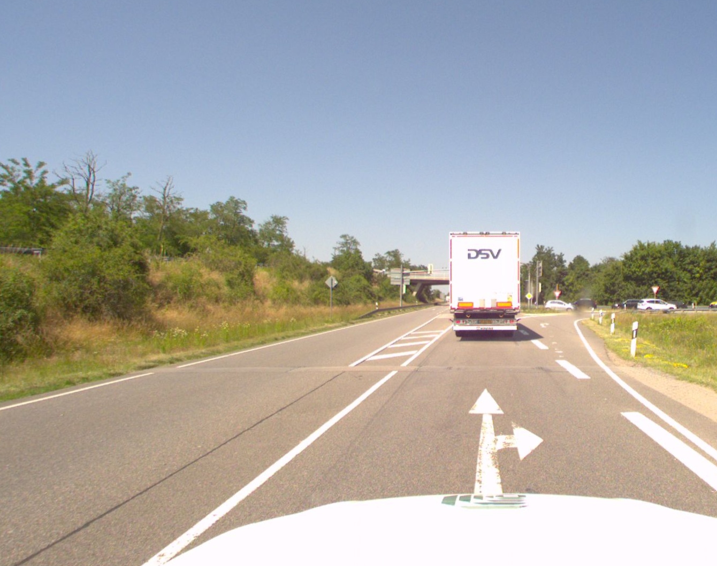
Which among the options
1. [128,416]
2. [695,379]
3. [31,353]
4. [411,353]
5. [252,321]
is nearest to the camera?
[128,416]

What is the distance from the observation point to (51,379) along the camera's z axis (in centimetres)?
1240

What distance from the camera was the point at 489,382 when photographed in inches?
360

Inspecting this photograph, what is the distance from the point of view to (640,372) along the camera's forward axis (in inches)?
383

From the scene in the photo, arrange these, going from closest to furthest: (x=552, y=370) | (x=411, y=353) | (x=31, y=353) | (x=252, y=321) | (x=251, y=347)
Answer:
1. (x=552, y=370)
2. (x=411, y=353)
3. (x=31, y=353)
4. (x=251, y=347)
5. (x=252, y=321)

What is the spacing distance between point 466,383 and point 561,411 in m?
2.72

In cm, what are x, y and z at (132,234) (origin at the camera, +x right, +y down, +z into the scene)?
(-978, -215, 2674)

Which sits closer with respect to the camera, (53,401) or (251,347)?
(53,401)

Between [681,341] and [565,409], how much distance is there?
11.5 metres

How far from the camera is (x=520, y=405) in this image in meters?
7.02

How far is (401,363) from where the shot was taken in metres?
12.4

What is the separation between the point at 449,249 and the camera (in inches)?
727

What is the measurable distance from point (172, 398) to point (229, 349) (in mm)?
8554

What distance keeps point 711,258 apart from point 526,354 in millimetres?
71345

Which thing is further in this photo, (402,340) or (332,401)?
(402,340)

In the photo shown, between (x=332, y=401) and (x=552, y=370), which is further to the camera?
(x=552, y=370)

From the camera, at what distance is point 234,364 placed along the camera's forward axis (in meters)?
13.6

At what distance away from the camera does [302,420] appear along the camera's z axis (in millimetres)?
6939

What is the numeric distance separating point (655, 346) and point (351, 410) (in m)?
13.0

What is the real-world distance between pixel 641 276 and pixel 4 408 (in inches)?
2982

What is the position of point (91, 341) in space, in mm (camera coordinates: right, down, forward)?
(-7749, 1780, 18060)

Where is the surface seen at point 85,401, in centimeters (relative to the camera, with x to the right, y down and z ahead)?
(-409, 185, 932)

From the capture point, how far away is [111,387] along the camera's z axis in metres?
10.7
